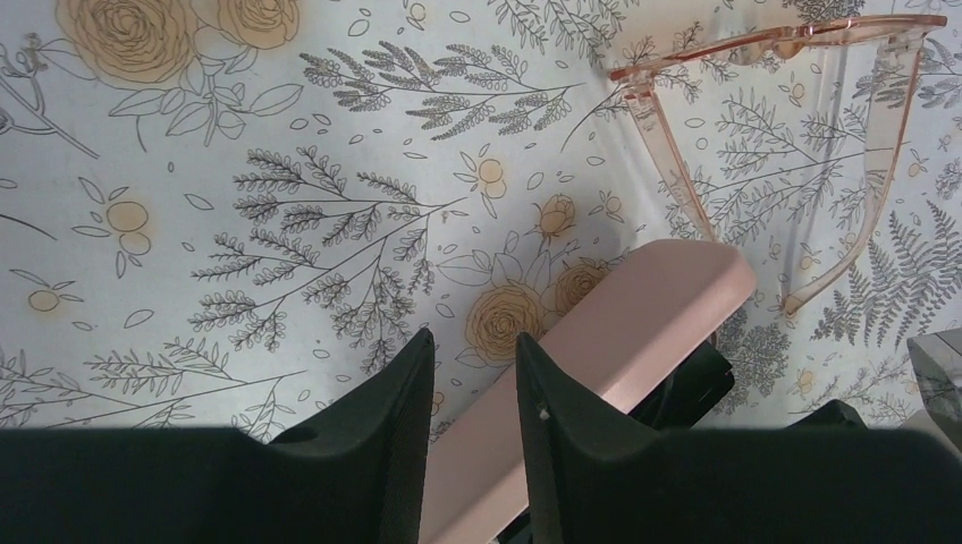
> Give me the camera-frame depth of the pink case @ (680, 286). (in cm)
17.1 cm.
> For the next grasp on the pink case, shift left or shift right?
Right.
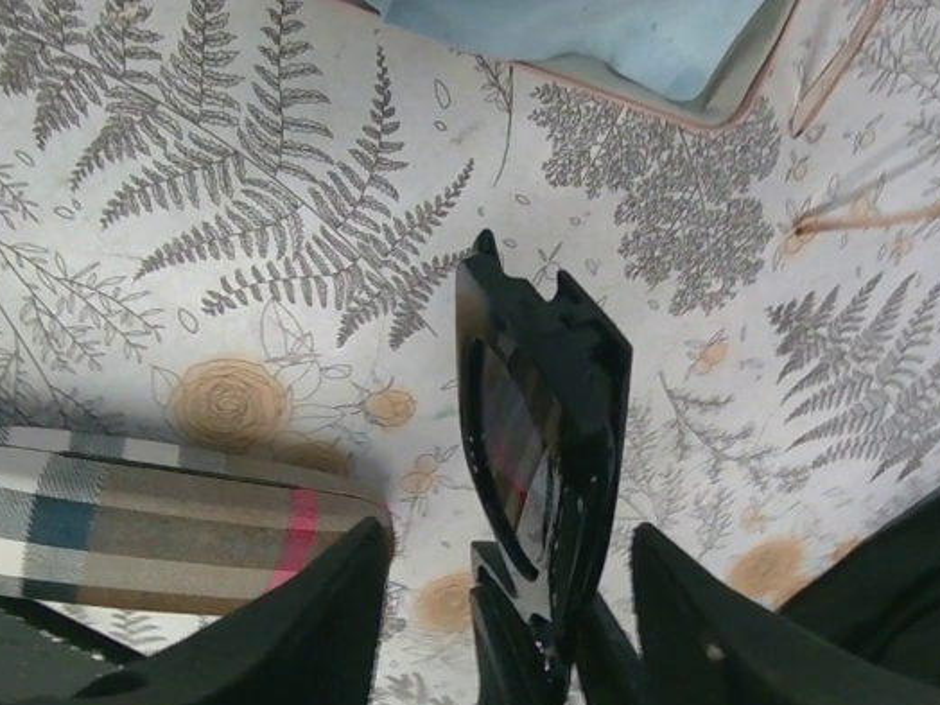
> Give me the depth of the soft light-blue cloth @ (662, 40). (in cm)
23.5 cm.
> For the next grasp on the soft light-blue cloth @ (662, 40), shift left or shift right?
Right.
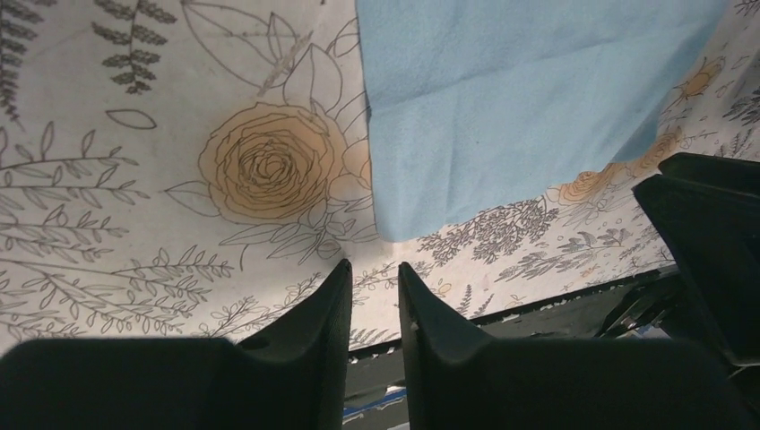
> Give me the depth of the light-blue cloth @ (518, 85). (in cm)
12.5 cm.
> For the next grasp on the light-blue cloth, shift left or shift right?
Right.
